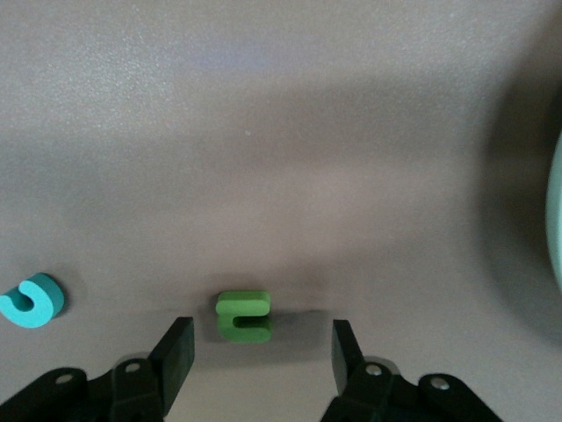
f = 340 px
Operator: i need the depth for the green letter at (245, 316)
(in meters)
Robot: 0.157
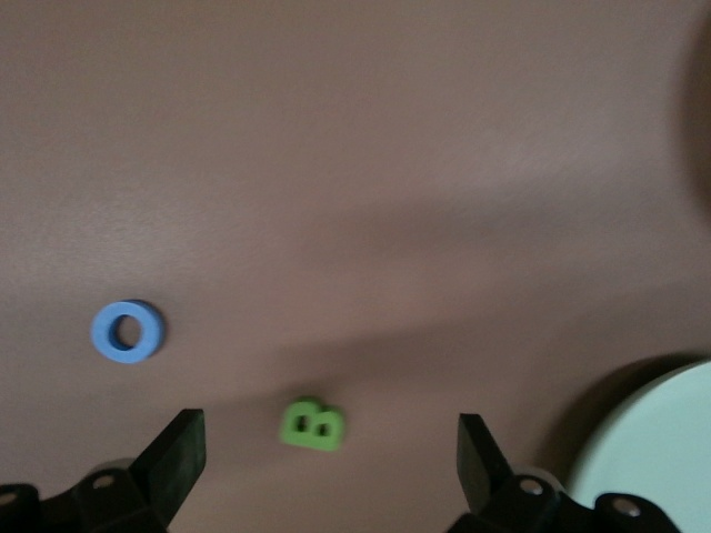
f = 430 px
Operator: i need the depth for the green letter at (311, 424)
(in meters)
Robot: 0.237
